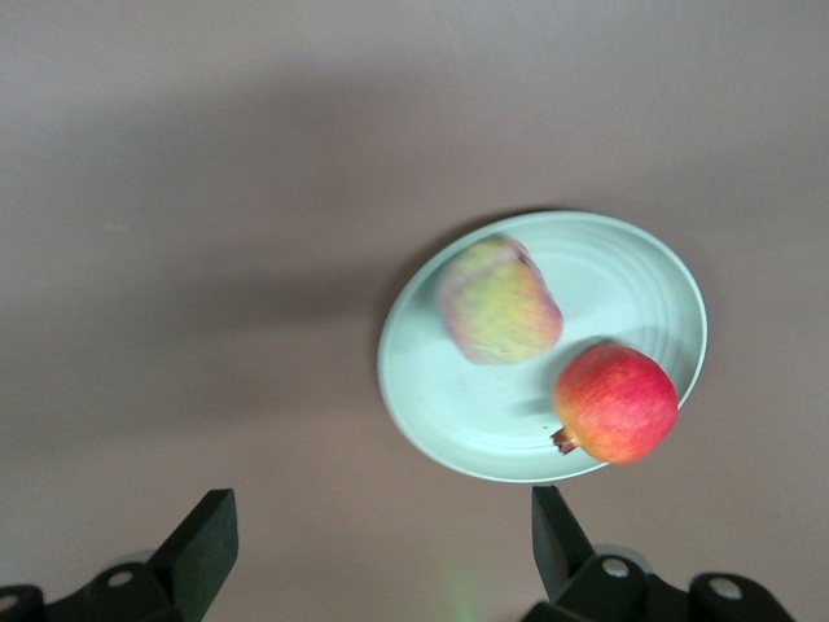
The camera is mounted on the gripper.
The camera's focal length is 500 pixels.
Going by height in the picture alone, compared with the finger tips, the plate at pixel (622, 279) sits higher.
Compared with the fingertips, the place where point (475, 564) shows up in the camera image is lower.
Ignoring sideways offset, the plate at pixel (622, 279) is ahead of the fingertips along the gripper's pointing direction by 181 millimetres.
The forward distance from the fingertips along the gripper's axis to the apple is 147 millimetres.
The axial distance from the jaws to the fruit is 109 millimetres.
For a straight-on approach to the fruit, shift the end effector 55 millimetres right and 54 millimetres up.
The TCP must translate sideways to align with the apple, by 139 millimetres right.
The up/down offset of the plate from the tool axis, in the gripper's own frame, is 62 millimetres up.
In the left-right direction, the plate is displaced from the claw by 151 millimetres right.
